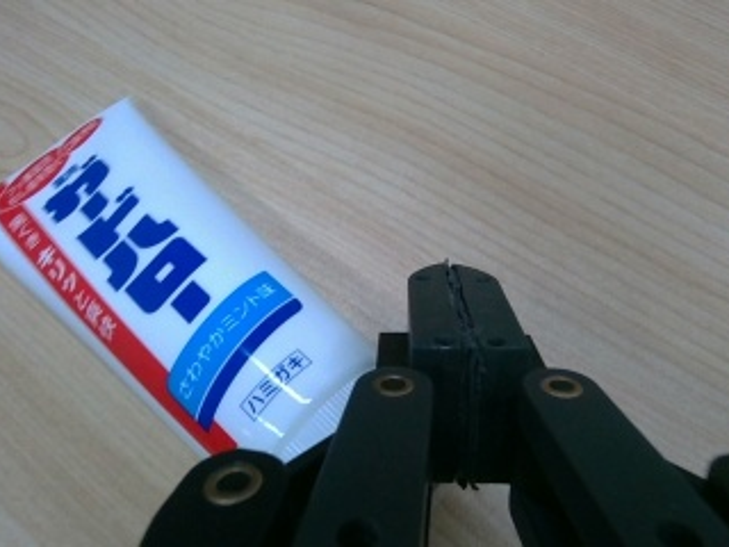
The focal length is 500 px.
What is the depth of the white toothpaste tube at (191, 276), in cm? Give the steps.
True size ≈ 5.0 cm
Endpoints: (105, 361), (244, 225)
Size in pixels = √((244 - 105)² + (361 - 225)²) = 194 px
Depth = focal length · true size / size in pixels = 500 · 5.0 / 194 = 12.9 cm
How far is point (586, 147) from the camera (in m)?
0.160
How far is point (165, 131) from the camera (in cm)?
16.4
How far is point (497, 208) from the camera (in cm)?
15.1
